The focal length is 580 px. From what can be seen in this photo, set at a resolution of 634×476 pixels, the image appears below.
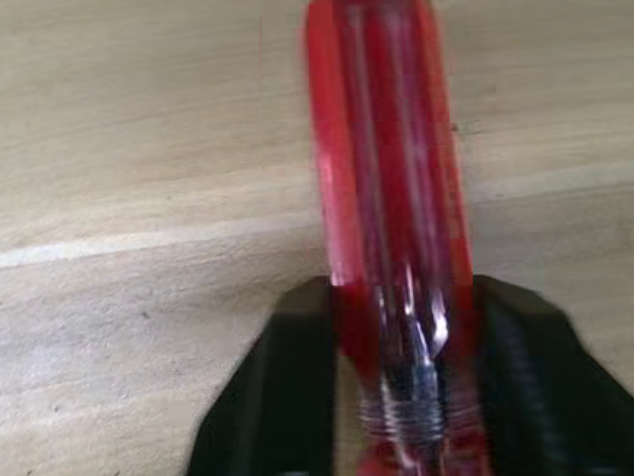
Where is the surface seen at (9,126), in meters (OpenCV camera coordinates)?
(-0.063, -0.023, 0.122)

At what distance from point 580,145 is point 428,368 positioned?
56 mm

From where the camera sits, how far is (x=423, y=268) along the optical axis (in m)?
0.090

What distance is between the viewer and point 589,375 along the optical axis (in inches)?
2.67

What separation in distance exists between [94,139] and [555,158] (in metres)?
0.092

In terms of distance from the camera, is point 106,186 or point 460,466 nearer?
point 460,466

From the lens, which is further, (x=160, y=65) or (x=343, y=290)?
(x=160, y=65)

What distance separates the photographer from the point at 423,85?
3.65 inches

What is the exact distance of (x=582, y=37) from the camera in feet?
0.368

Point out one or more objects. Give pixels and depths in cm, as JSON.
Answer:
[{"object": "screwdriver", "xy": [391, 223], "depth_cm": 9.0}]

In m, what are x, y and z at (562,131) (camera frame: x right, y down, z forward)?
(0.048, -0.021, 0.111)

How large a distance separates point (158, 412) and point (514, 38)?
10.1 centimetres

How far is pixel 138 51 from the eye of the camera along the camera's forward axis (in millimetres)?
121

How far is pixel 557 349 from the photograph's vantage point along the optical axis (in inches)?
2.80

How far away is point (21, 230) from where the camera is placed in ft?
0.391

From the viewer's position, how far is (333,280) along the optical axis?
9.7 centimetres
